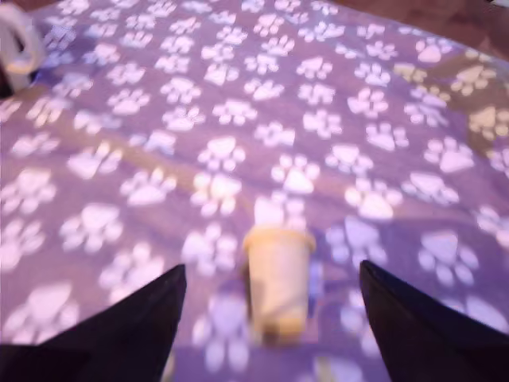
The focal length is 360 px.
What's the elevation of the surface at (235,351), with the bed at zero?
Its height is 0.0 centimeters.
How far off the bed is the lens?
It's 17.1 centimeters up.
